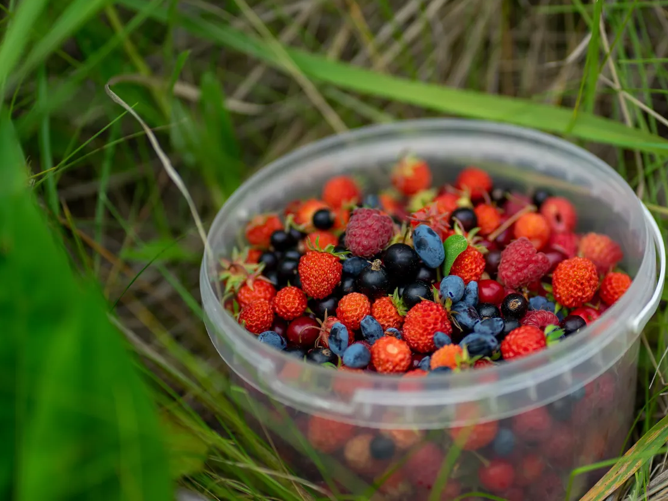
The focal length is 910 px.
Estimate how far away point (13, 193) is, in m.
0.201
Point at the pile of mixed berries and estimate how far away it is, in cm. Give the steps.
Pixel: (420, 274)
Edges: (221, 277), (624, 274)
Span in pixels = √((624 − 221)² + (277 − 274)²) = 403 px
Physical span ≈ 12.0 cm
Depth = focal length × physical span ÷ span in pixels = 910 × 12.0 ÷ 403 = 27.1 cm
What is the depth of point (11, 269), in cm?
20.1
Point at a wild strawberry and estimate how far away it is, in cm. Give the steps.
Pixel: (425, 325)
Edges: (411, 347), (439, 304)
Span in pixels = √((439 − 411)² + (347 − 304)²) = 51 px
Physical span ≈ 1.4 cm
Depth = focal length × physical span ÷ span in pixels = 910 × 1.4 ÷ 51 = 25.0 cm
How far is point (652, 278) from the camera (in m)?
0.257
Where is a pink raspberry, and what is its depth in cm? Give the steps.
Pixel: (368, 232)
Edges: (348, 249), (386, 214)
Span in pixels = √((386 − 348)² + (249 − 214)²) = 52 px
Physical span ≈ 1.5 cm
Depth = focal length × physical span ÷ span in pixels = 910 × 1.5 ÷ 52 = 26.2 cm
